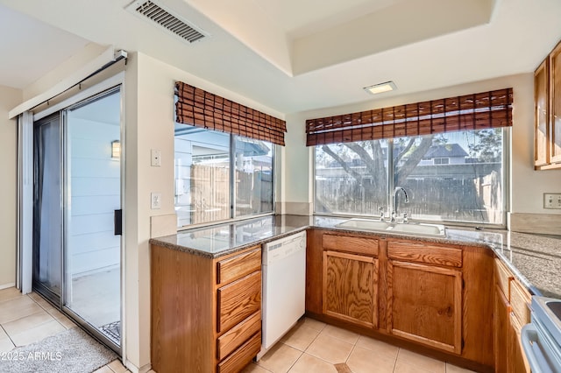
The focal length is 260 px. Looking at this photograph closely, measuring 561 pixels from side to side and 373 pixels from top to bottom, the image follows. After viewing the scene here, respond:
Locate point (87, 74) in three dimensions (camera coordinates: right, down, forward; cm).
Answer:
(-139, -81, 184)

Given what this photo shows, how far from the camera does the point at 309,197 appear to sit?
303 cm

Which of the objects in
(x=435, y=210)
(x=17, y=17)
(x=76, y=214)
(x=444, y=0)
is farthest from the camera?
(x=76, y=214)

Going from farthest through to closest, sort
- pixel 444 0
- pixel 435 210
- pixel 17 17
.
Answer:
1. pixel 435 210
2. pixel 17 17
3. pixel 444 0

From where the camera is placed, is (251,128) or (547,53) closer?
(547,53)

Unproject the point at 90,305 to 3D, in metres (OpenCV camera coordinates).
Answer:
(-1.89, 1.19, 2.55)

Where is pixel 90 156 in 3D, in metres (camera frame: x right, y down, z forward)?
(-2.43, -0.39, 3.27)

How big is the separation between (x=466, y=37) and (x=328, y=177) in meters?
1.77

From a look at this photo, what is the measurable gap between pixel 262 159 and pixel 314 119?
757mm

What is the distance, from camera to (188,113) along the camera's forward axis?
1949 mm

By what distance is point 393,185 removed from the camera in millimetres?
2619

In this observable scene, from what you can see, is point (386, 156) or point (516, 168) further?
point (386, 156)

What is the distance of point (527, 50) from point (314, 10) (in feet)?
4.54

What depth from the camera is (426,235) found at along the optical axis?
1.86 m

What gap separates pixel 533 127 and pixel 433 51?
1083mm

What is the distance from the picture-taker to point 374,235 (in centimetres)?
206

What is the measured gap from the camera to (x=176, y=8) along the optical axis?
1.24 metres

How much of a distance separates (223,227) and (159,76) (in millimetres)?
1277

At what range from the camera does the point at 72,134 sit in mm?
2520

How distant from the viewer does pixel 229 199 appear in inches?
101

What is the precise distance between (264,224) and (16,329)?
2.27 meters

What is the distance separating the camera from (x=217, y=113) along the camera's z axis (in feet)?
7.24
